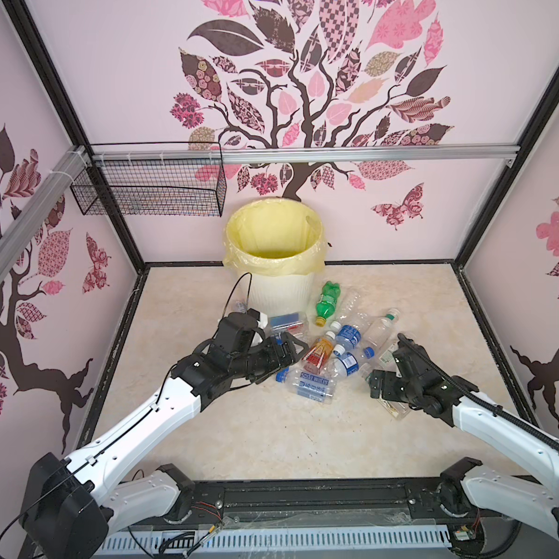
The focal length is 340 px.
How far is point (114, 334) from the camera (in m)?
1.10
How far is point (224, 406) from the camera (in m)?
0.91
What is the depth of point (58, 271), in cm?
84.0
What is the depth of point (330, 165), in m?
1.00
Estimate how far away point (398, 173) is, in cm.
103.0
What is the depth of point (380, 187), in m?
1.06
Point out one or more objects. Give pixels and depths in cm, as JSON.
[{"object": "green bottle near bin", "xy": [330, 292], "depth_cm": 109.3}, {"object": "black wire mesh basket", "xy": [89, 204], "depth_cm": 90.0}, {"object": "yellow plastic bin liner", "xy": [266, 237], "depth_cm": 107.9}, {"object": "soda water labelled bottle", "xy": [314, 387], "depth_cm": 87.4}, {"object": "clear unlabelled crumpled bottle", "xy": [350, 308], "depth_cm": 104.7}]
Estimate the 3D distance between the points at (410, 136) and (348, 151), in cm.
17.4
